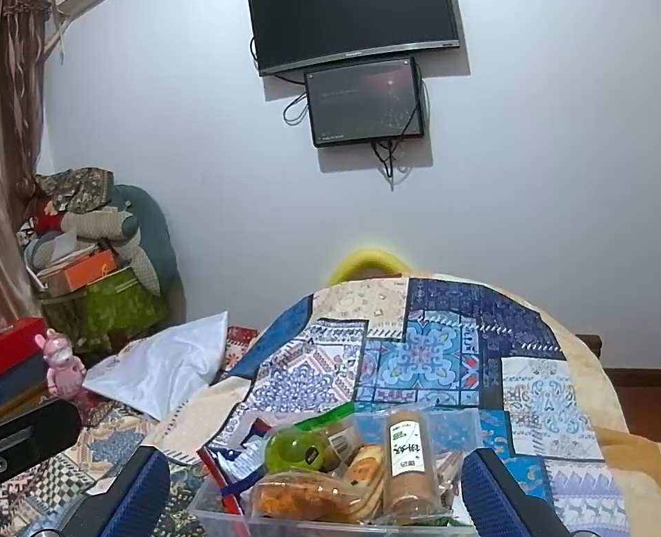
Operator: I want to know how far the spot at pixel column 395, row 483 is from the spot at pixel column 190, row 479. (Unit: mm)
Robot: 286 mm
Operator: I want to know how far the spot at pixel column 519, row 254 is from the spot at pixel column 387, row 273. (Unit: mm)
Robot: 501 mm
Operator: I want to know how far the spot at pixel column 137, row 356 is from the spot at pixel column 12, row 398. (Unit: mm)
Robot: 426 mm
